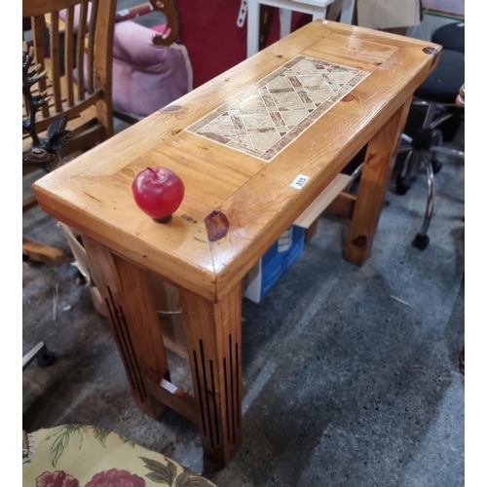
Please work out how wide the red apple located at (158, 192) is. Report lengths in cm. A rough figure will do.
9cm

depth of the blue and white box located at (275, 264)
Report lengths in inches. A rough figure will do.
77in

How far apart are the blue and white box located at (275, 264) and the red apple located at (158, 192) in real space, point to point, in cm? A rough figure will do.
84cm

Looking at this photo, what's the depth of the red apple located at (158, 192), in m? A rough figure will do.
1.16m

